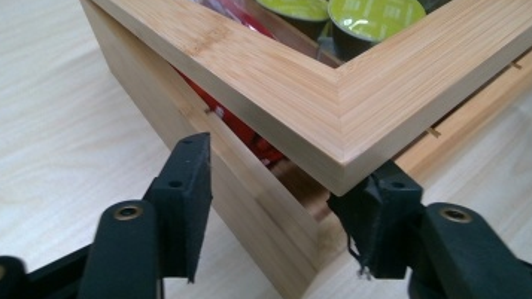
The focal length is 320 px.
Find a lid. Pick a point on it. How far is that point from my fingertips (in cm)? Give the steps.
Where the fingertips would meet: pixel (273, 165), depth ≈ 11.4 cm
Lid: pixel (374, 9), depth ≈ 17.7 cm
Ahead = object depth − fingertip depth = 17.7 − 11.4 = 6.3 cm
Right of the fingertips ≈ 6.1 cm
Down from the fingertips ≈ -8.2 cm
Distance = √(ahead² + right² + down²) = √(6.3² + 6.1² + (-8.2)²) = 12.0 cm
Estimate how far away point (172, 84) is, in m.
0.155
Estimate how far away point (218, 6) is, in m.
0.190
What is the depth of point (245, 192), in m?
0.126
